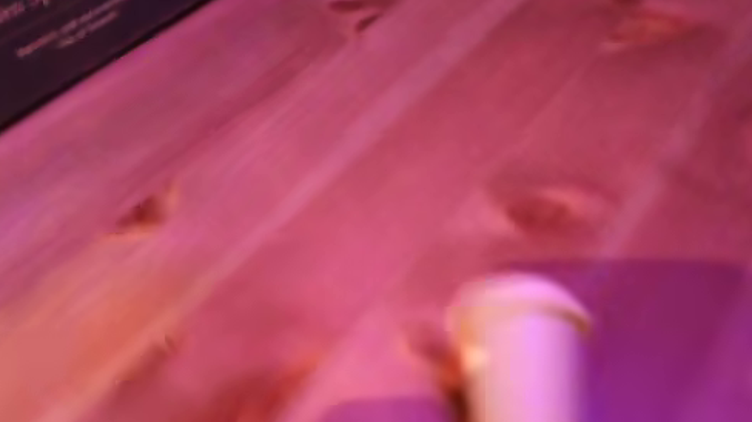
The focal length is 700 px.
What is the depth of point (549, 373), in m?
0.175
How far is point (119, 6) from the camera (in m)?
0.280
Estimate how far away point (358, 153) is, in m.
0.262
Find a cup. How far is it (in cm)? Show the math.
Location: (520, 328)
Edge pixels: (464, 371), (581, 380)
Size in the image = √((581 − 464)² + (380 − 371)²) = 117 px
True size ≈ 3.0 cm
Depth = focal length × true size / size in the image = 700 × 3.0 / 117 = 17.9 cm
